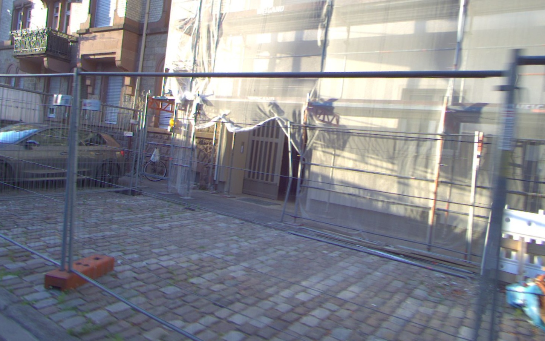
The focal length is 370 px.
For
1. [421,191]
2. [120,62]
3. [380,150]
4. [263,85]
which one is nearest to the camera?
[421,191]

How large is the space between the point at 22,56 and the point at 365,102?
16.2m

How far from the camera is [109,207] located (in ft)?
24.3

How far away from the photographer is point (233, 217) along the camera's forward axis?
7.55 metres

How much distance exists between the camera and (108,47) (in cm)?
1351

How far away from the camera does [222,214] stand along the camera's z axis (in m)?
7.76

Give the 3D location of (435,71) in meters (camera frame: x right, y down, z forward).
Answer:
(0.80, -0.47, 1.79)

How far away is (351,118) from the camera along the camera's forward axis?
8707 mm

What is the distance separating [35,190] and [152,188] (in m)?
2.70

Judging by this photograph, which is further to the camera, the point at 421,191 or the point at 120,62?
the point at 120,62

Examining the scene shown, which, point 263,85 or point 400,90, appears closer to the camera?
point 400,90

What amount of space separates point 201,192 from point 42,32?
1088 cm

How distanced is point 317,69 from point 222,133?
878 centimetres

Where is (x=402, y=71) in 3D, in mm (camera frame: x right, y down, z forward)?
(667, -486, 1875)

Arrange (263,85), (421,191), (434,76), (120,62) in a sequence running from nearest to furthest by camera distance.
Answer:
(434,76)
(421,191)
(263,85)
(120,62)

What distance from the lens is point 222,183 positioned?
36.5ft

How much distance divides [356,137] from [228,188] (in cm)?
425

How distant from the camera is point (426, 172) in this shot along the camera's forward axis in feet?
25.4

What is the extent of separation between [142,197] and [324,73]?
757cm

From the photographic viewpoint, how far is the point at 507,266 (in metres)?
5.06

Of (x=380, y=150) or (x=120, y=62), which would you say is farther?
(x=120, y=62)

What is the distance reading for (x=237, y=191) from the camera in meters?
11.2

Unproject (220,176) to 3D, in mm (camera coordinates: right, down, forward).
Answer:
(-1511, 171, 10891)
